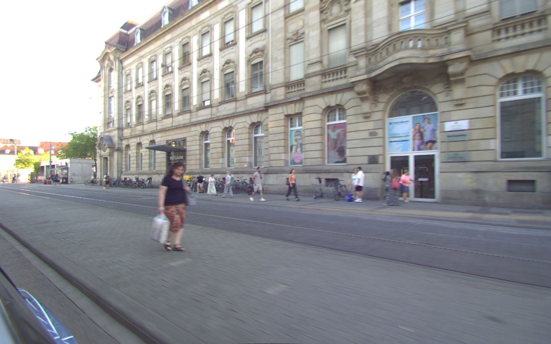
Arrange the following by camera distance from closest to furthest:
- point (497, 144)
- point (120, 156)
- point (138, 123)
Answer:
point (497, 144) < point (138, 123) < point (120, 156)

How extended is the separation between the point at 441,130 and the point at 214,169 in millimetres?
18110

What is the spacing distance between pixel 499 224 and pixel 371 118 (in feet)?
29.2

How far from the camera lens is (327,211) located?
11041mm

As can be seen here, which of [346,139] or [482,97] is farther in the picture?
[346,139]

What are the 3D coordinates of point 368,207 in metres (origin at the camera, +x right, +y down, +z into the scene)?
(3.92, 1.41, 11.50)

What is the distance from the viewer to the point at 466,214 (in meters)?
9.22

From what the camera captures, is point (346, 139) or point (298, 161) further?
point (298, 161)

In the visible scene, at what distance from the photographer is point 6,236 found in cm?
714

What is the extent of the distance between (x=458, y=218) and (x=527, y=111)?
10.6 meters

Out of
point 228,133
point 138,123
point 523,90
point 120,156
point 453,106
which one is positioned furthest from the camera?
point 120,156

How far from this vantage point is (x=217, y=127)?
2563 cm

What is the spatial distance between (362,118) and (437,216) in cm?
819

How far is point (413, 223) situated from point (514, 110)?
39.3 feet

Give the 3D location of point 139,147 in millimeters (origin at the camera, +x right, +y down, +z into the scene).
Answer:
(-16806, -2945, 36404)

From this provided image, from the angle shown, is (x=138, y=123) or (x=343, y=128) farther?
(x=138, y=123)

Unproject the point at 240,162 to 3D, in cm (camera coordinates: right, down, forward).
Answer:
(-252, -64, 2366)

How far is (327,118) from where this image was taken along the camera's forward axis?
1798 centimetres

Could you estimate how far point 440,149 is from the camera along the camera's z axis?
544 inches

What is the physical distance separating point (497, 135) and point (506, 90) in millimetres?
1933

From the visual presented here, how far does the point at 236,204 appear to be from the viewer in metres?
14.2

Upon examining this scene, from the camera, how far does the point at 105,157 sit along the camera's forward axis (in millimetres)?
40514

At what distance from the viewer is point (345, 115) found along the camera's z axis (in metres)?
17.1
